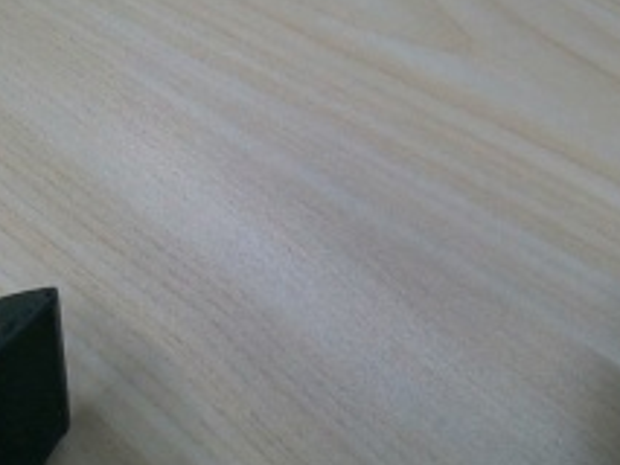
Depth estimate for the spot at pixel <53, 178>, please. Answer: About 4.7in from the camera.
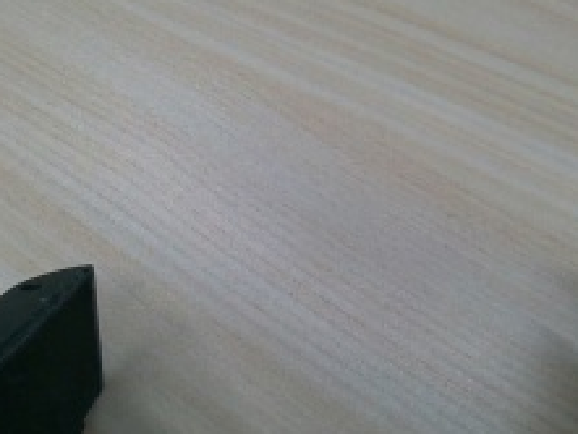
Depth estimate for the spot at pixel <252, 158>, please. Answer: About 5.0in from the camera.
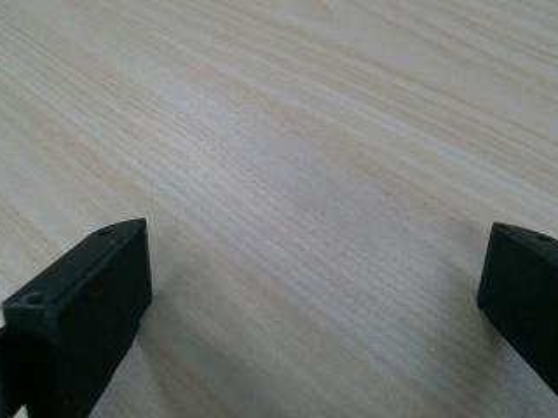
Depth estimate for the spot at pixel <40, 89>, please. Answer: About 5.4in from the camera.
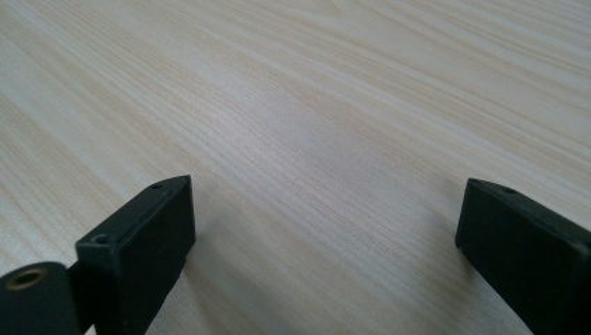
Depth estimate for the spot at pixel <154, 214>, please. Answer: About 2.6in from the camera.
